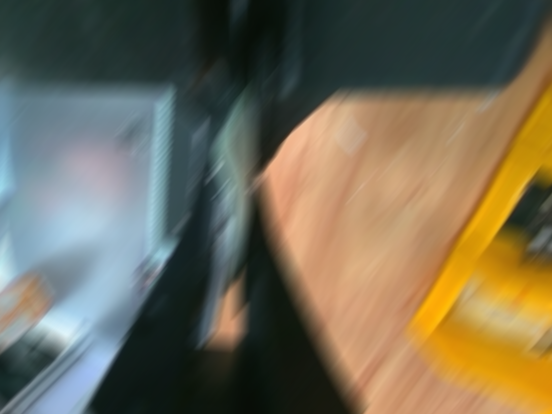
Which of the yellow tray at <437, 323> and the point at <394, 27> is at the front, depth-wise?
The point at <394, 27>.

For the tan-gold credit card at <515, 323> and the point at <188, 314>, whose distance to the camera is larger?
The tan-gold credit card at <515, 323>.

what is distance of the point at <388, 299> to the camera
0.511 meters.

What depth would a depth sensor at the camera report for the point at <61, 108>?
0.553 meters.

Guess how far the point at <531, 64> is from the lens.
0.363 meters.

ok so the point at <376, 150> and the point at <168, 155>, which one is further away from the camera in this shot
The point at <168, 155>.

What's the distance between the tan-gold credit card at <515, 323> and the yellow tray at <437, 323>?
0.088 meters.

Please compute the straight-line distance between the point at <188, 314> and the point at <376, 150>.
0.371 meters.

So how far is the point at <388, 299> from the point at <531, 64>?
0.308 meters.

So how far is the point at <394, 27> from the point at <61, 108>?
0.642 meters.

